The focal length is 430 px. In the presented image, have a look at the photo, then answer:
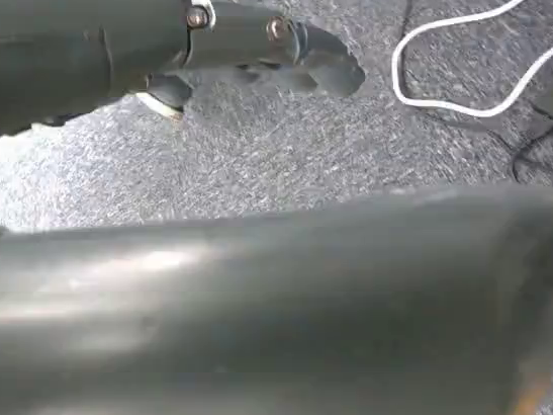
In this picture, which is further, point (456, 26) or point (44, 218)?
point (44, 218)

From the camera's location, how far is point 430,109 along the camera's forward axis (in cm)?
37.3

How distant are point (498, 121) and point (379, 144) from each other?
8.9cm

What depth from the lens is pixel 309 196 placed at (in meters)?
0.40

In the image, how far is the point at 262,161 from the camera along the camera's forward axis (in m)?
0.43

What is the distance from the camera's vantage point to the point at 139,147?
515 mm

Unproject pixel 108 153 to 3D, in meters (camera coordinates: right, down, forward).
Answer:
(-0.217, -0.070, 0.538)

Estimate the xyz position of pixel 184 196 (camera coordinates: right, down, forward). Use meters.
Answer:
(-0.101, -0.012, 0.466)

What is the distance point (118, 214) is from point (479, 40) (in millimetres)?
407

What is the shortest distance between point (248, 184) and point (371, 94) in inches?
5.62

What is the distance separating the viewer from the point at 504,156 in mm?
337

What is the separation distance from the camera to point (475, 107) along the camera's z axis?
35.6 cm

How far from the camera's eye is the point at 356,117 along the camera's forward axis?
0.40m

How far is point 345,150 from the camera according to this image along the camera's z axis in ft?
1.31

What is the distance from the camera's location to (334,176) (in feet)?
1.30

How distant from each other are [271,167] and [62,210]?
0.31m

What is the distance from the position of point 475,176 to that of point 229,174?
0.734 ft

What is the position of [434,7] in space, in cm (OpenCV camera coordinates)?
(13.8, -17.7, 39.5)

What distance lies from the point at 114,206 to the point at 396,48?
13.99 inches
